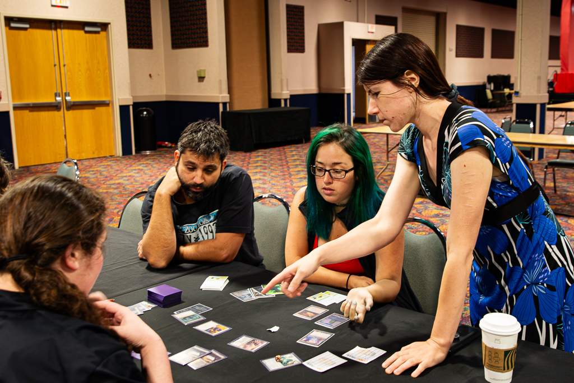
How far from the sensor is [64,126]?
912 cm

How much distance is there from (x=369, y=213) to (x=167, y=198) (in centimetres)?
93

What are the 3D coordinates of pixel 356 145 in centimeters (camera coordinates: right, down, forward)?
(29, -19, 203)

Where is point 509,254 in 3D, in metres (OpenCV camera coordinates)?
(0.66, 0.19, 1.47)

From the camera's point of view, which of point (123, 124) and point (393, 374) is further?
point (123, 124)

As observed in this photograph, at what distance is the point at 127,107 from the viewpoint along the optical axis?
9.85 meters

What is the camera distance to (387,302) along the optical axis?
1797 millimetres

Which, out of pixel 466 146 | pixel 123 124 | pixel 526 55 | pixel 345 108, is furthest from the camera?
pixel 345 108

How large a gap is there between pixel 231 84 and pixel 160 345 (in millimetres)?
10518

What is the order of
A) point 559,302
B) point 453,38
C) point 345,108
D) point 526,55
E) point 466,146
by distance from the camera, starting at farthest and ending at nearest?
point 453,38
point 345,108
point 526,55
point 559,302
point 466,146

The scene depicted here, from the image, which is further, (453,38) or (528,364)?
(453,38)

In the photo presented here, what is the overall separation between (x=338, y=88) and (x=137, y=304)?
12.3m

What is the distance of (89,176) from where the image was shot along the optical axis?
7699 millimetres

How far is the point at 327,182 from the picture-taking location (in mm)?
2004

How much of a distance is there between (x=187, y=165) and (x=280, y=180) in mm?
4757

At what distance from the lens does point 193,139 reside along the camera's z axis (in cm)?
227

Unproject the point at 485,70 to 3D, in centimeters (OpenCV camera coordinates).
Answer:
(809, -494, 2030)

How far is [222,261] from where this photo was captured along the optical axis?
2.23m

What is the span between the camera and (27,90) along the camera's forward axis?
859cm

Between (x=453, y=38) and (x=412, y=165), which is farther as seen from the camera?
(x=453, y=38)

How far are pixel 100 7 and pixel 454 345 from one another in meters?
9.51

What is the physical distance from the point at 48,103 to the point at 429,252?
8.50 meters

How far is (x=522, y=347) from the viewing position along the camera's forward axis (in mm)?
1370
